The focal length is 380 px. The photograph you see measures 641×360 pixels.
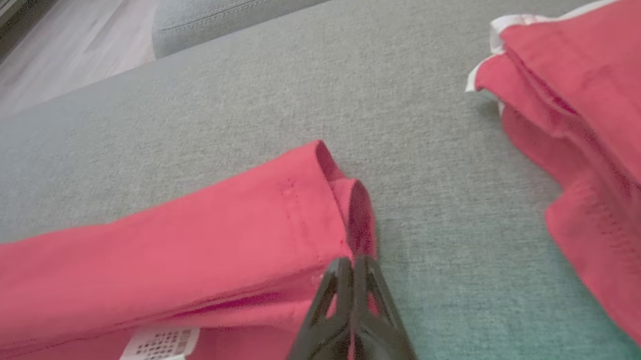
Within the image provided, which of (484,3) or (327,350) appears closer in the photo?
(327,350)

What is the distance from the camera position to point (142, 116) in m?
0.273

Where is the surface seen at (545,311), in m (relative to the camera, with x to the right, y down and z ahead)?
(0.069, 0.040, 0.107)

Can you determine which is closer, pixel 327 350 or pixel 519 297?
pixel 327 350

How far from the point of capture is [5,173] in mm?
300

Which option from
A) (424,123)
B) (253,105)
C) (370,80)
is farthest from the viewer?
(253,105)

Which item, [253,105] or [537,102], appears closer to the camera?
[537,102]

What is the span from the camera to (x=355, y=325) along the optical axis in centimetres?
7.7

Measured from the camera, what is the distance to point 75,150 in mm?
276

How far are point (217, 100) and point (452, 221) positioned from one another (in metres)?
0.171

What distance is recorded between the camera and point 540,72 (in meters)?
0.119

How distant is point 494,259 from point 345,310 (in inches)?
2.69

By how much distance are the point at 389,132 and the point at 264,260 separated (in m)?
0.089

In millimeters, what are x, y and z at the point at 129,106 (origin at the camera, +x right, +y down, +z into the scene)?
(-137, -51, 293)

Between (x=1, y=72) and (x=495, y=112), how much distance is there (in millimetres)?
2508

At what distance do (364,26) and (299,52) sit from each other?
0.044 metres

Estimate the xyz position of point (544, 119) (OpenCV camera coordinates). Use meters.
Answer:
(0.074, -0.020, 0.123)

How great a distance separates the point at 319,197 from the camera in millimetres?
129

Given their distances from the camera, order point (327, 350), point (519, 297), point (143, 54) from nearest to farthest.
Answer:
point (327, 350)
point (519, 297)
point (143, 54)

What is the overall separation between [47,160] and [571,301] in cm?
32.6

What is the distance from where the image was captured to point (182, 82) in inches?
11.43

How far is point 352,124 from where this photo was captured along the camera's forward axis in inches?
7.42

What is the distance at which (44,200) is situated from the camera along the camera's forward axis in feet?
0.809
